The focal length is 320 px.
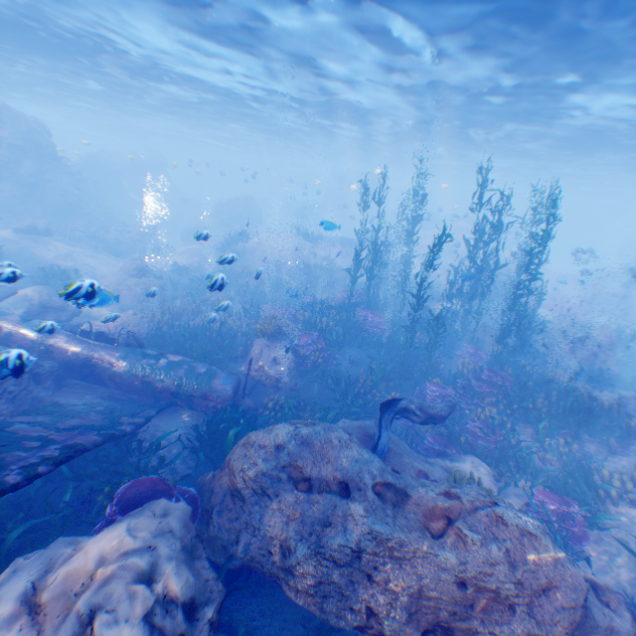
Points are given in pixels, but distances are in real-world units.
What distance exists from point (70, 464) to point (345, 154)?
46.5 meters

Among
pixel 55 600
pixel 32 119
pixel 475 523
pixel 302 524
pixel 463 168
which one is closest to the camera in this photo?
pixel 55 600

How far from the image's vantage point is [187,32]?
47.7ft

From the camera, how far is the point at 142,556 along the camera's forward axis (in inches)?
152

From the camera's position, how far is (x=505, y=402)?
10.2 m

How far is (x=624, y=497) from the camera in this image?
7520 millimetres

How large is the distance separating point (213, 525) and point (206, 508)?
0.58 metres

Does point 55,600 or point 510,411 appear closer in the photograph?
point 55,600

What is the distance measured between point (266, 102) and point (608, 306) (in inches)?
1374

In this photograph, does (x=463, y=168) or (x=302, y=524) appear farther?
(x=463, y=168)

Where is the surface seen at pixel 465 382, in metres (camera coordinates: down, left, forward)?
(2.22, -5.11, 11.02)

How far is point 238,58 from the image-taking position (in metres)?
16.6

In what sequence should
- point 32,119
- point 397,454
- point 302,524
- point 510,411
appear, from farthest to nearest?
1. point 32,119
2. point 510,411
3. point 397,454
4. point 302,524

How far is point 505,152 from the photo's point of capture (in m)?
30.8

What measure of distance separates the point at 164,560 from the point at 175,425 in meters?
5.21

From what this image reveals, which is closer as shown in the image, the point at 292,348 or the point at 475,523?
the point at 475,523

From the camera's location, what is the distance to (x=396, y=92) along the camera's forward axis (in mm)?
18781

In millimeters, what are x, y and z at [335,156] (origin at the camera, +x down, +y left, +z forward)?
(-24058, -2591, 47375)

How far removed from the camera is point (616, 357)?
53.8 feet

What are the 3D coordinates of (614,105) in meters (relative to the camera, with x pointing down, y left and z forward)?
(-11.16, -15.61, 16.73)

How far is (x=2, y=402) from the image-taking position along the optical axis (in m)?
7.32

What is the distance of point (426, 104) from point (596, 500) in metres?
21.8

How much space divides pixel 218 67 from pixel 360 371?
18.9 m
